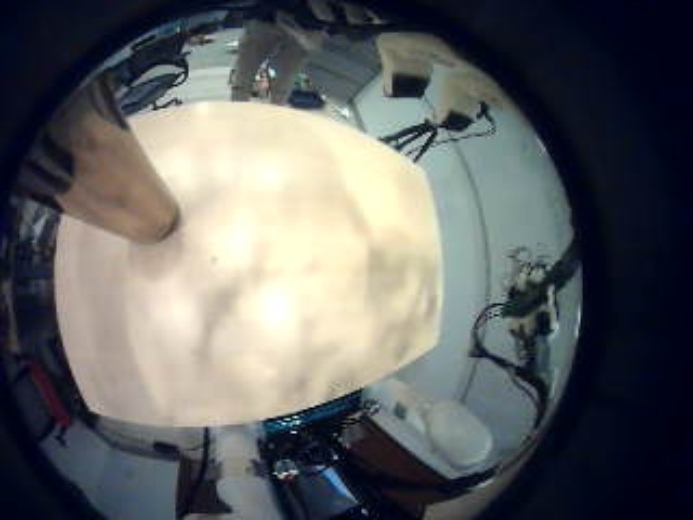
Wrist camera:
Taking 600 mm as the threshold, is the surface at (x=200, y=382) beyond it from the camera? No
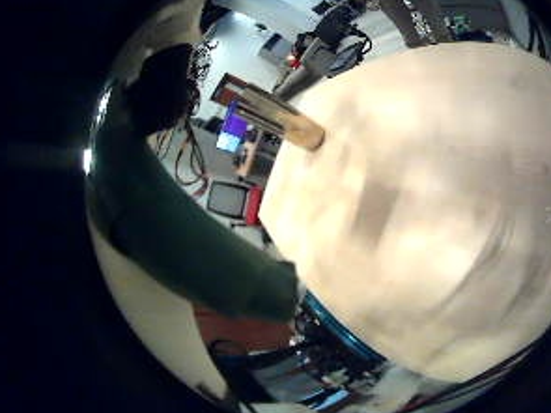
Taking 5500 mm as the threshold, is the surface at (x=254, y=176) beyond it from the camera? No
